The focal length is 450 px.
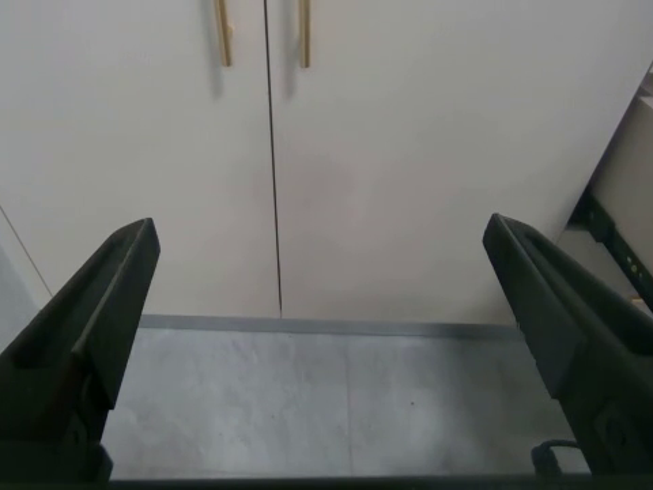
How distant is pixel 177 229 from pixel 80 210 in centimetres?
13.5

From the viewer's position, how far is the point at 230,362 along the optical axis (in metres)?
0.798

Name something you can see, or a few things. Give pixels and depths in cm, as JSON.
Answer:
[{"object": "floor", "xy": [308, 395], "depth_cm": 76.6}]

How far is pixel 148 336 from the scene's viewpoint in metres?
0.821

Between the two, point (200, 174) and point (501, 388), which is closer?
point (200, 174)

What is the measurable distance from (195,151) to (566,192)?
48.2 cm

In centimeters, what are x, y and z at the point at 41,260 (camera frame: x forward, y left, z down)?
(65.2, 45.0, 2.4)

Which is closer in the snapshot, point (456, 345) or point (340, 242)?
point (340, 242)

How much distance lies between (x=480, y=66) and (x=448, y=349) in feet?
1.767

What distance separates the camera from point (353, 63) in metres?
0.470

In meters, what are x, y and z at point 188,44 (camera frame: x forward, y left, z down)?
(0.448, 0.145, -0.210)

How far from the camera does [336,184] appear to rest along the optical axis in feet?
1.888

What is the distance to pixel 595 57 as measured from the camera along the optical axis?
1.573 feet

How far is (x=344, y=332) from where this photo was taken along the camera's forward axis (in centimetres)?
84.9

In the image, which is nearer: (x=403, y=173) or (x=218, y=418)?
(x=403, y=173)

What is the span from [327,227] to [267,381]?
327 mm

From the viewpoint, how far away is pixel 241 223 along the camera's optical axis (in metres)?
0.614

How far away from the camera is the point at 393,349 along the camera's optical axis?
84.0 cm
